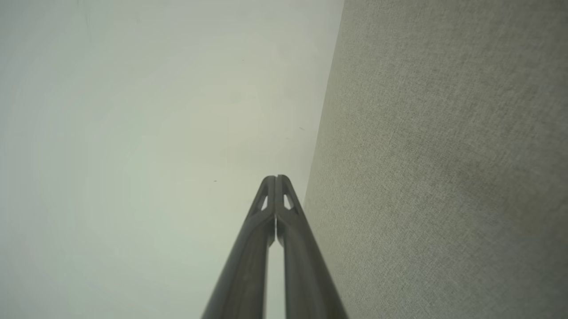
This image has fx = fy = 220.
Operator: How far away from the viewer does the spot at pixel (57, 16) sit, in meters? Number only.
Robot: 0.283
